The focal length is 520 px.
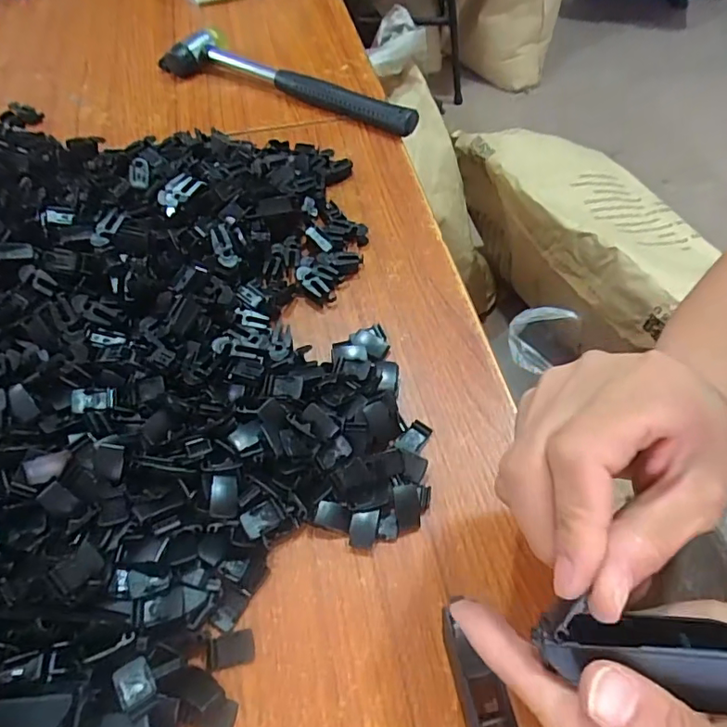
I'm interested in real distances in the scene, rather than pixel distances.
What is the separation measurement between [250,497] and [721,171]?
1.585 metres

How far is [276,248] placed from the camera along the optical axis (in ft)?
1.119

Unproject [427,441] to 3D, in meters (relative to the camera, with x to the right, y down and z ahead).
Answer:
(0.034, 0.041, 0.274)

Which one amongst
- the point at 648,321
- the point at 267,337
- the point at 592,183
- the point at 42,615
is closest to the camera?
the point at 42,615

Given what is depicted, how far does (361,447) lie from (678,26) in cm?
215.7

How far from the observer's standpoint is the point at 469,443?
27.4 cm

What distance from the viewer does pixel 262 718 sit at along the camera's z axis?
21.1cm

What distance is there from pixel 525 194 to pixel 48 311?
722 millimetres

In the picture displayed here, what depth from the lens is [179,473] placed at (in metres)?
0.244

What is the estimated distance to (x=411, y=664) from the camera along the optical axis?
0.720 ft

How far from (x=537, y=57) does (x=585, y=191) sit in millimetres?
968

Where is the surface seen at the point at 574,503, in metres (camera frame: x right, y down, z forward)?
(0.061, 0.040, 0.150)

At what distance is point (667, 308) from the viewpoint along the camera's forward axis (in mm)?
661

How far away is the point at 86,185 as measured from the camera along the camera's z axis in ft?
1.094

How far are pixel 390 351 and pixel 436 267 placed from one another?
2.94 inches

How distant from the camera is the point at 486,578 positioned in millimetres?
238

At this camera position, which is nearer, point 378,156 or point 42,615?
point 42,615

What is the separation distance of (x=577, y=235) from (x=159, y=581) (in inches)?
28.07

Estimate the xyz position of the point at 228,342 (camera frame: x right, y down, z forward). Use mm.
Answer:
(-76, -12, 292)

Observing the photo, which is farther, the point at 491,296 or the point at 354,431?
the point at 491,296

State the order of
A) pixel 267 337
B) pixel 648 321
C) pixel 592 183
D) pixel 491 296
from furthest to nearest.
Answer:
pixel 491 296 → pixel 592 183 → pixel 648 321 → pixel 267 337

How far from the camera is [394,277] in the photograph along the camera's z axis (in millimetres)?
338

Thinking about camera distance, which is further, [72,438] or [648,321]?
[648,321]
